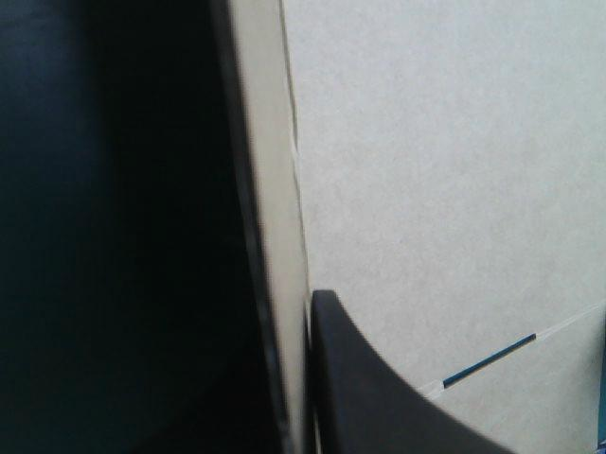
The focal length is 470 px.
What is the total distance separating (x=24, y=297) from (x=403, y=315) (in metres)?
0.13

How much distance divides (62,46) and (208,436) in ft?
0.31

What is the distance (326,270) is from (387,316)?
37mm

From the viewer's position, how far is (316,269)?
0.16 metres

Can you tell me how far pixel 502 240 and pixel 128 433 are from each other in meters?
0.16

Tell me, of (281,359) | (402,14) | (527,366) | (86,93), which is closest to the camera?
(281,359)

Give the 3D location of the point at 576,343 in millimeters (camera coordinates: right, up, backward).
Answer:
(147, -74, -251)

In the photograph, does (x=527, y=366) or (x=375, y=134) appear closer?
(x=375, y=134)

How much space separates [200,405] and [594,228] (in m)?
0.23

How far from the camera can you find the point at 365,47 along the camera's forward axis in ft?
0.51

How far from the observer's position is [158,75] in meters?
0.12

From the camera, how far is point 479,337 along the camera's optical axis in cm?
21.2

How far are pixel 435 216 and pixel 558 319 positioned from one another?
4.23 inches

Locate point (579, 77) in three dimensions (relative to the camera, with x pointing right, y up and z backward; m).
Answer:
(0.124, 0.056, -0.210)

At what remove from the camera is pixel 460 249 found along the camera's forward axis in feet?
0.64

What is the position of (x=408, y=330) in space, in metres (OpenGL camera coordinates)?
(0.044, -0.051, -0.190)

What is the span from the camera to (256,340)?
3.64 inches

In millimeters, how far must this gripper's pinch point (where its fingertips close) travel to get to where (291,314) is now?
21

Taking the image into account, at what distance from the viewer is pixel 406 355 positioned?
7.55 inches

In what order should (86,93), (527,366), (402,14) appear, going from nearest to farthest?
1. (86,93)
2. (402,14)
3. (527,366)

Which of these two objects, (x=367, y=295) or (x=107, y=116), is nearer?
(x=107, y=116)

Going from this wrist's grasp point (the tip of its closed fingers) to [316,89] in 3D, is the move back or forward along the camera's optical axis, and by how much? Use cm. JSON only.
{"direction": "forward", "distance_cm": 2.9}

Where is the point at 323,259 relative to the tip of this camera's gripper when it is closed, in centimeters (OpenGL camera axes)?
(0.7, 1.2, -4.3)

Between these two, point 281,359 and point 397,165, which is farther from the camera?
point 397,165

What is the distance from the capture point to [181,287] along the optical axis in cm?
13.4

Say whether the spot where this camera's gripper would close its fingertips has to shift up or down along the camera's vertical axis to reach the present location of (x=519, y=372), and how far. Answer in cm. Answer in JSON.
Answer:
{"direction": "down", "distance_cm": 5.1}

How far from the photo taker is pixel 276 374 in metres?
0.08
